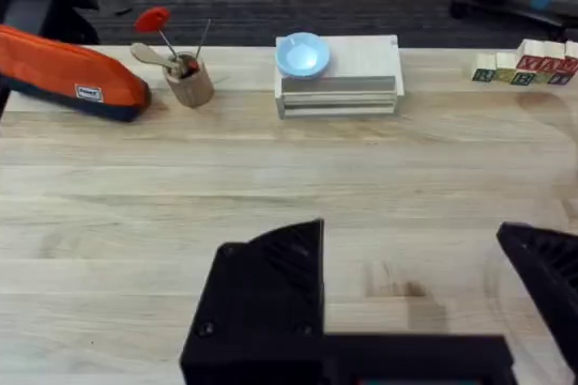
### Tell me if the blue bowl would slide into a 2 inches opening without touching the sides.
no

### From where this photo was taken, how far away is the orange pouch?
The picture puts the orange pouch at a depth of 21.6 inches.

